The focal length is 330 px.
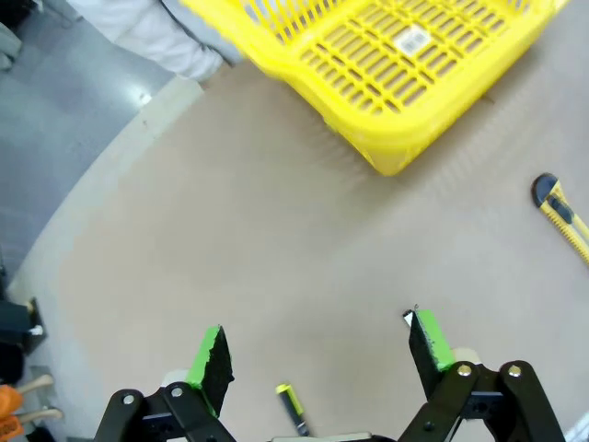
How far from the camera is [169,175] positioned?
0.38 m

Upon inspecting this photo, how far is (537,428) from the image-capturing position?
6.1 centimetres

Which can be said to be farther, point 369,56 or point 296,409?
point 369,56

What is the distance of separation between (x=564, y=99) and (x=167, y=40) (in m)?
0.61

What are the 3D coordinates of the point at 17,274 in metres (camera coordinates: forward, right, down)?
(1.712, -1.912, 0.341)

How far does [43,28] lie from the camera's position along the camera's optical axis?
2.22 meters

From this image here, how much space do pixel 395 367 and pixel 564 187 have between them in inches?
10.09

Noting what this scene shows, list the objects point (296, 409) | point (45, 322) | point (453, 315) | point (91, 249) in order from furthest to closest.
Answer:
point (45, 322) → point (91, 249) → point (296, 409) → point (453, 315)

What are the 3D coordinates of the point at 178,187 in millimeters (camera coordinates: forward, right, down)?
(376, -137, -45)

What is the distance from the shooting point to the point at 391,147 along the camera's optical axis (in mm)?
136

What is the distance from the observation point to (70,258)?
0.42 m

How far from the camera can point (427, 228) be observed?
299mm

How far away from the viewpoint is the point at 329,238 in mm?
323

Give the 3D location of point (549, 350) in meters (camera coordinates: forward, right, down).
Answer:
(0.248, 0.258, 0.126)

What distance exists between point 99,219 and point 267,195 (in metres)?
0.25

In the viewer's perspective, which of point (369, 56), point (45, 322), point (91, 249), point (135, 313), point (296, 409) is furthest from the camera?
point (45, 322)

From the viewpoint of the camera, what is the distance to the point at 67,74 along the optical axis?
1.87m

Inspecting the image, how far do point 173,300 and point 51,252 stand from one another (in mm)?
1802

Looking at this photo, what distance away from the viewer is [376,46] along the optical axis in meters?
0.33

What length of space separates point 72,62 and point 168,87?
3.881 feet

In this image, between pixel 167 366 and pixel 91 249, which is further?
pixel 91 249

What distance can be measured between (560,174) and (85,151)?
2.06m

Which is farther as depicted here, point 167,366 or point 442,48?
point 167,366
